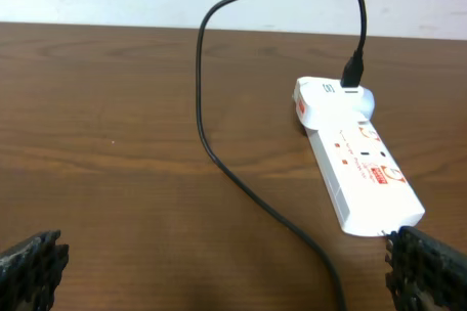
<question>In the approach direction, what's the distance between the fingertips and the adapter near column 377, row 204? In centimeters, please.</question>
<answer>about 12.7 cm</answer>
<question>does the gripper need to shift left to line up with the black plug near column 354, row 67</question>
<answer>nope</answer>
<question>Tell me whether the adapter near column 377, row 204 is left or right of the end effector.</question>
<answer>right</answer>
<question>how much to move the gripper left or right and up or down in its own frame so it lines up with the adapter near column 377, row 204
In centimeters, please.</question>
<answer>11.4 cm to the right, 7.0 cm down</answer>
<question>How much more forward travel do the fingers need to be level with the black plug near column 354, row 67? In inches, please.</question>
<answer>about 9.2 in</answer>
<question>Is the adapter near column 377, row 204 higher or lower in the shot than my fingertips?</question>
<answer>higher</answer>
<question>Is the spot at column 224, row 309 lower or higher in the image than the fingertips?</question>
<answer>lower</answer>
